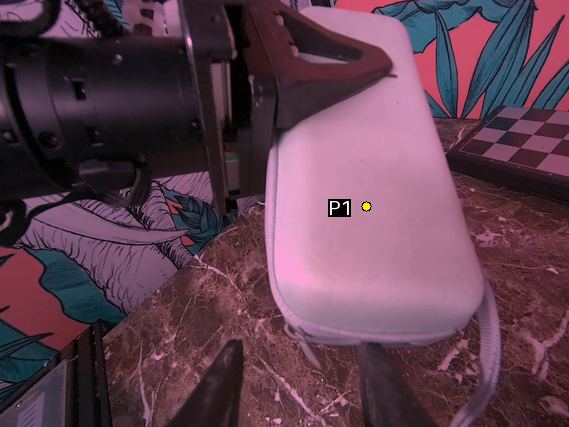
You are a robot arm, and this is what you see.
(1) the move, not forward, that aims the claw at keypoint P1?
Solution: 21mm to the right, 44mm up
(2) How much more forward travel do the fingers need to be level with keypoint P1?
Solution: 24mm
